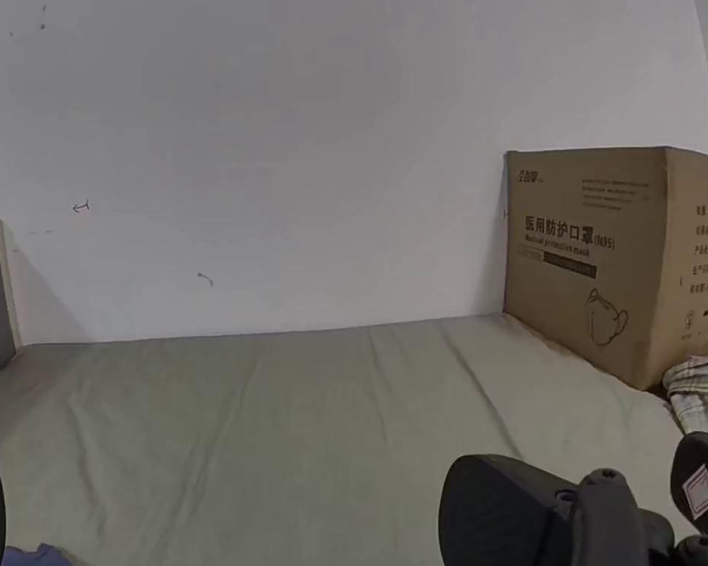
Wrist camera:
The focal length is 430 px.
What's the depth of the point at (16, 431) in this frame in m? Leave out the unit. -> 0.575
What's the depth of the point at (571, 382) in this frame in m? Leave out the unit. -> 0.877
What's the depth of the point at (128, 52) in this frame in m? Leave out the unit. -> 0.910
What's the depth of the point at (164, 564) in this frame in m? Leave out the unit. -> 0.388
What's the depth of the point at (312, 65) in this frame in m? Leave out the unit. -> 1.057
